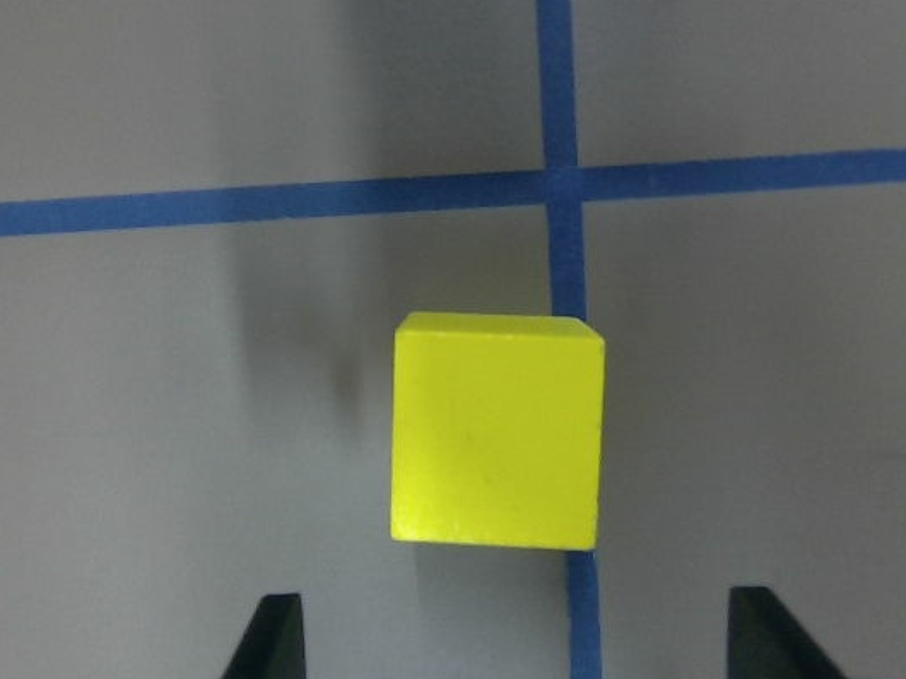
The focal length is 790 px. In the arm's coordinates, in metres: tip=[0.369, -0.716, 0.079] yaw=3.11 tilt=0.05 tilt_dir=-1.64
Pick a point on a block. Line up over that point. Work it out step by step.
Block: pixel (498, 394)
Spot straight below the gripper: (493, 507)
Offset right in the image ≈ -0.001 m
Offset up in the image ≈ 0.042 m
Image right, in the arm's axes = (cos(yaw), sin(yaw)) = (cos(3.11), sin(3.11)) = (-1.000, 0.032)
Image up, in the arm's axes = (-sin(yaw), cos(yaw)) = (-0.032, -1.000)
Move = offset right * image right + offset up * image up = -0.001 * (-1.000, 0.032) + 0.042 * (-0.032, -1.000) = (0.000, -0.042) m
New position = tip + move = (0.369, -0.716) + (0.000, -0.042) = (0.369, -0.758) m
Distance to move = sqrt(0.000^2 + (-0.042)^2) = 0.042 m
Lined up before the move (within 0.02 m)? 0.042 >= 0.02, so no
